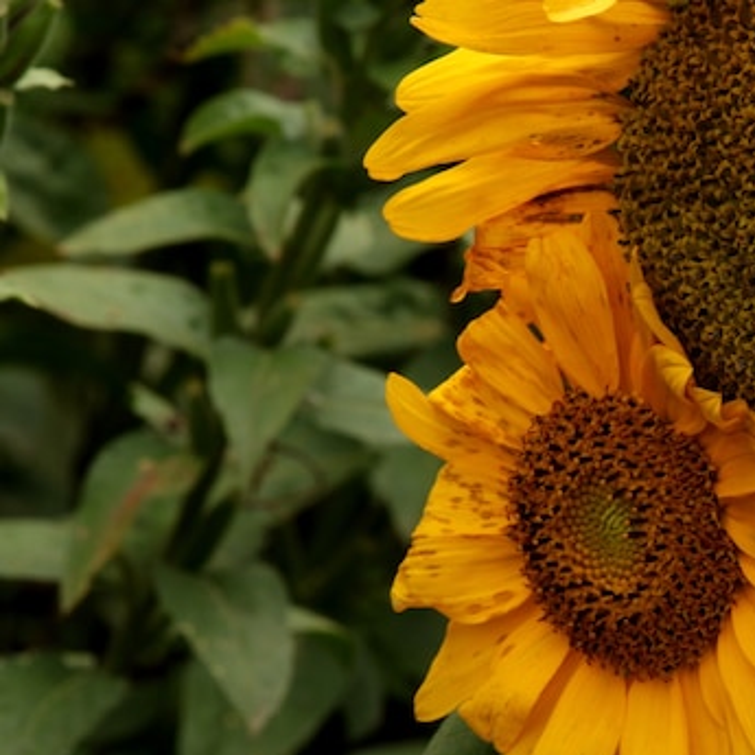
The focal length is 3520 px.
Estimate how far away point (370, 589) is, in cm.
111.2
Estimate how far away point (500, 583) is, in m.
0.802
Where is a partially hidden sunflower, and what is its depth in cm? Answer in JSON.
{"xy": [620, 572], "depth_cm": 79.3}
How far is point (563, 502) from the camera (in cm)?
79.5
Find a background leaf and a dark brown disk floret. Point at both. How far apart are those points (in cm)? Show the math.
Background leaf: at (235, 633), depth ≈ 98.1 cm
Dark brown disk floret: at (622, 535), depth ≈ 79.2 cm
Difference across the image ≈ 11.6 cm
Depth difference = 98.1 - 79.2 = 18.9 cm
Straight-line distance = √(difference across the image² + depth difference²) = √(11.6² + 18.9²) = 22.2 cm
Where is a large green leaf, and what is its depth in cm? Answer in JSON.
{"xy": [163, 224], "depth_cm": 101.6}
